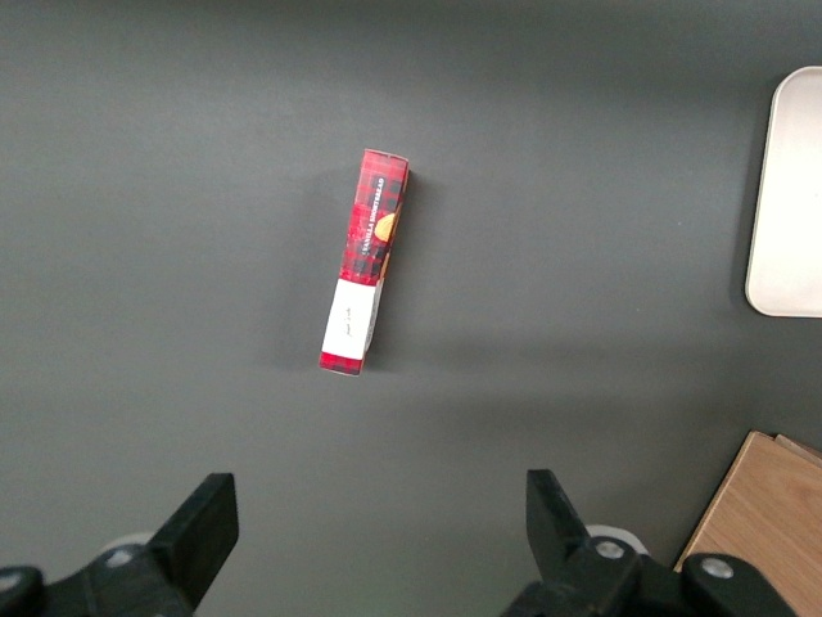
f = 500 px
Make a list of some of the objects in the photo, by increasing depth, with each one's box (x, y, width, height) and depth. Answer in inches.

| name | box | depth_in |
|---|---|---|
| red and white box | [320, 150, 88, 225] | 17.7 |
| white tray | [746, 67, 76, 250] | 21.9 |

